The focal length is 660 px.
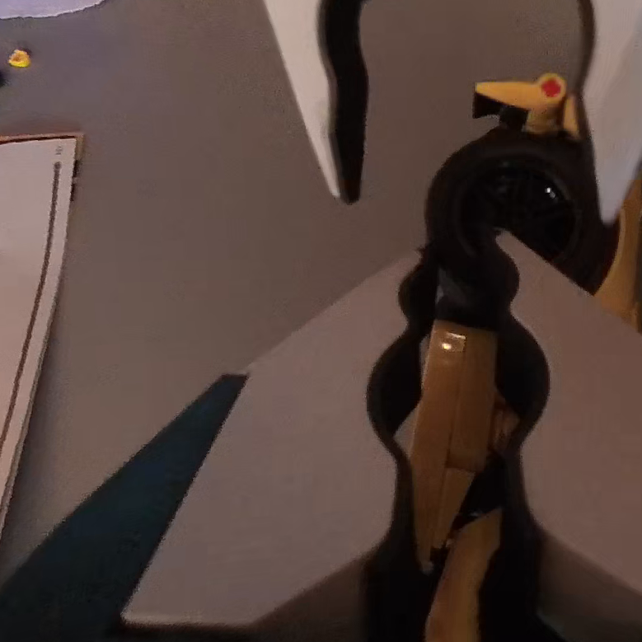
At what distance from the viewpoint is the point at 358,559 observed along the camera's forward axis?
7.0cm

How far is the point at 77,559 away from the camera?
0.077 metres

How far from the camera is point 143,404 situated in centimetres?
29.3

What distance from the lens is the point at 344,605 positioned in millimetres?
69

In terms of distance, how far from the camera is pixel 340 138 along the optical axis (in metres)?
0.144

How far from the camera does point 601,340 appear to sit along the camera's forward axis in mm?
95

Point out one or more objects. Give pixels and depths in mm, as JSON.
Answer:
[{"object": "yellow car", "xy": [461, 441], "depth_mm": 137}]
